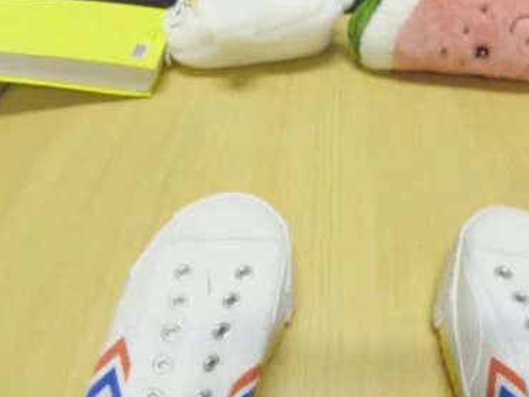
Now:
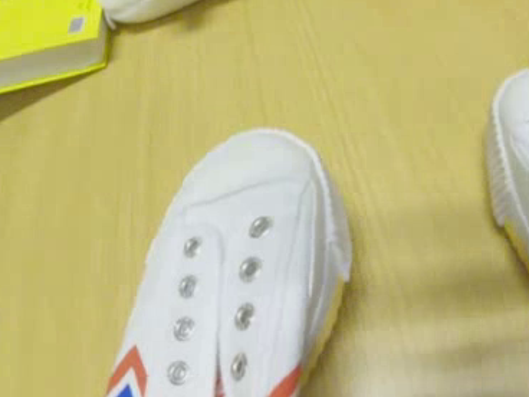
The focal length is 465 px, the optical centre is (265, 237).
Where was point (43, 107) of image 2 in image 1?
[83, 112]
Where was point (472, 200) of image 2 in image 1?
[420, 300]
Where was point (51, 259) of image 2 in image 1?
[43, 246]
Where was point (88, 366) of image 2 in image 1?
[50, 347]
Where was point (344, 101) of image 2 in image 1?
[342, 189]
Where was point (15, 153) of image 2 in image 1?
[42, 144]
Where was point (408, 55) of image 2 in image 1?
[410, 165]
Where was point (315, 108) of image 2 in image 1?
[316, 188]
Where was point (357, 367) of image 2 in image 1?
out of view
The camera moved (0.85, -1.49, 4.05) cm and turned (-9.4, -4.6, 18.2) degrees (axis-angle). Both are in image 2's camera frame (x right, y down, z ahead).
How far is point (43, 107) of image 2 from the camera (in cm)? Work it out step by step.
Same point in image 1: (83, 112)
Lens distortion: too large to triangulate
Depth: about 39.6 cm
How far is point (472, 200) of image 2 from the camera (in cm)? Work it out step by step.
Same point in image 1: (420, 300)
Lens distortion: too large to triangulate
Depth: about 21.4 cm
